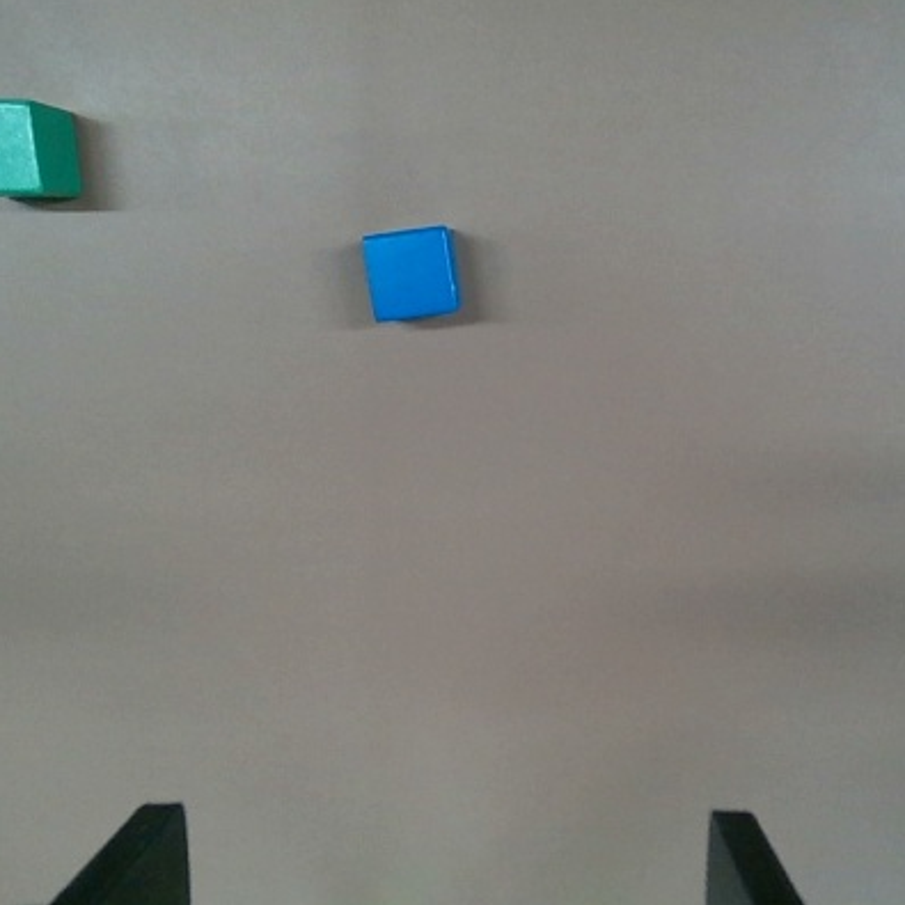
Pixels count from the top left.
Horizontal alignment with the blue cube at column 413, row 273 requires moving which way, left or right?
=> left
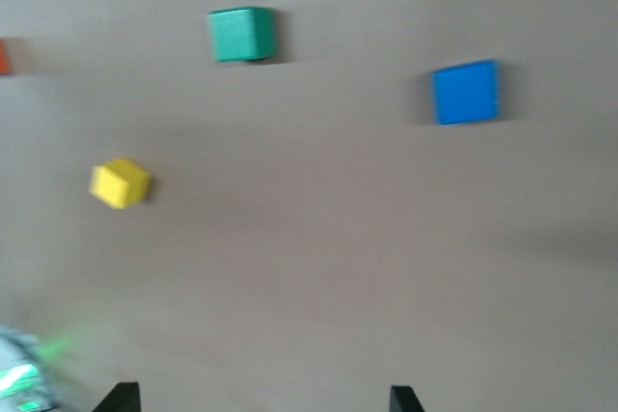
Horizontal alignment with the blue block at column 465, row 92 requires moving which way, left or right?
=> right
